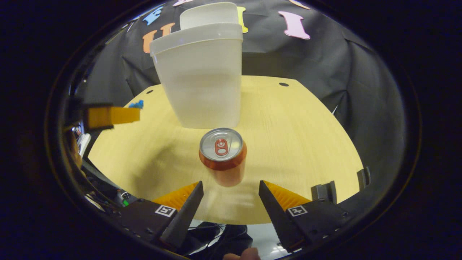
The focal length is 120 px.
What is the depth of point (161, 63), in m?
0.162
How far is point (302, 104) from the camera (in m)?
0.391
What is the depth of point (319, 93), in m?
0.582
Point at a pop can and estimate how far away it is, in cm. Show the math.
Pixel: (222, 145)
Opposite edges: (199, 154), (245, 159)
Apparent span = √((245 − 199)² + (159 − 154)²) = 46 px
Real span ≈ 6.2 cm
Distance from the camera = focal length × real span ÷ apparent span = 120 × 6.2 ÷ 46 = 16.2 cm
